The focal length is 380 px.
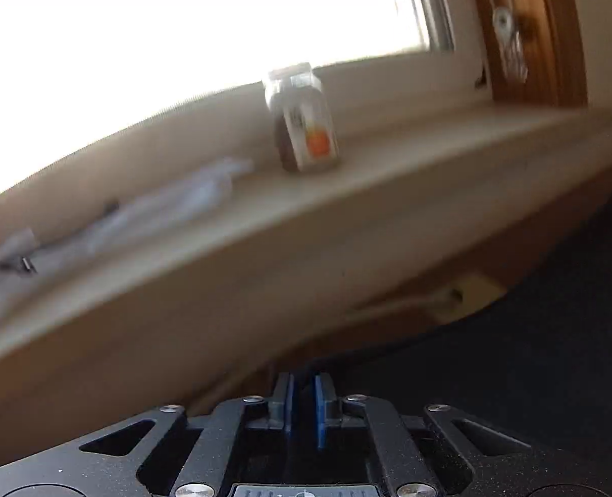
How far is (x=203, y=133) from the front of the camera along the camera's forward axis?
1.018ft

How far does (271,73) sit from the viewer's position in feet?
0.88

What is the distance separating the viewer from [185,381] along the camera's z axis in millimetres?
252

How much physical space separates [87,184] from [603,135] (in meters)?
0.68

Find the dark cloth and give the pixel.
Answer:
[575,324]

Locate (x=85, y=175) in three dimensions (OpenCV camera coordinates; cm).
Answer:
(-18.3, -6.6, 27.5)

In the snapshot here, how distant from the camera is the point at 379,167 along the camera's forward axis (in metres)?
0.25

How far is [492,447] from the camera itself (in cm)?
7.2

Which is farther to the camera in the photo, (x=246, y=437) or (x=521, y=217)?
(x=521, y=217)

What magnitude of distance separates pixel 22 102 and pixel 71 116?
5.2 cm

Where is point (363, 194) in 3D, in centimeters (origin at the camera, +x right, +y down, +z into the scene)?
(3.6, -3.4, 23.1)

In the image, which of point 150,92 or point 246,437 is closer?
point 246,437

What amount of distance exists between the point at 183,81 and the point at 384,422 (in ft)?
1.06

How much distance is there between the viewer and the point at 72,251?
0.21 m

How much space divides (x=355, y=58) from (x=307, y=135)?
0.15m

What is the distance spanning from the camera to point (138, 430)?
77 millimetres

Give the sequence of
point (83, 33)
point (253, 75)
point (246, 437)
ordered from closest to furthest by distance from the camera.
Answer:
point (246, 437) < point (83, 33) < point (253, 75)

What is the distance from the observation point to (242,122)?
12.61 inches
